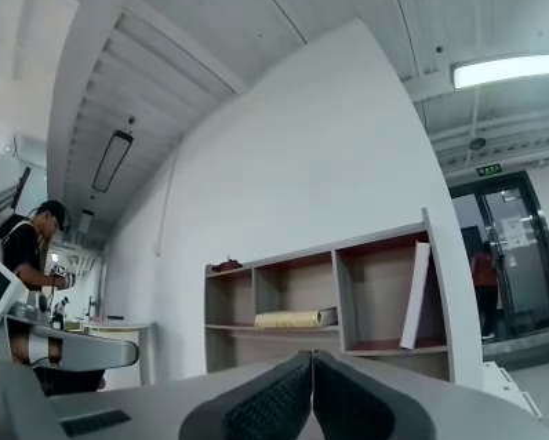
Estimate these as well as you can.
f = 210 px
estimated depth of the book at (415, 294) (metres): 0.36
depth of the surface at (177, 148) (metres): 2.26
the surface at (146, 105) or the surface at (380, 356) nearer camera: surface at (380, 356)
measured depth of the surface at (242, 317) (metres): 0.86
farther from lens, the surface at (156, 324) or the surface at (188, 305): surface at (156, 324)
depth of the surface at (233, 111) (metres): 1.61
direct distance the surface at (242, 317)–the book at (415, 294) (metres): 0.72
estimated 3D distance, the surface at (233, 111) to the surface at (146, 105) (metres): 0.96
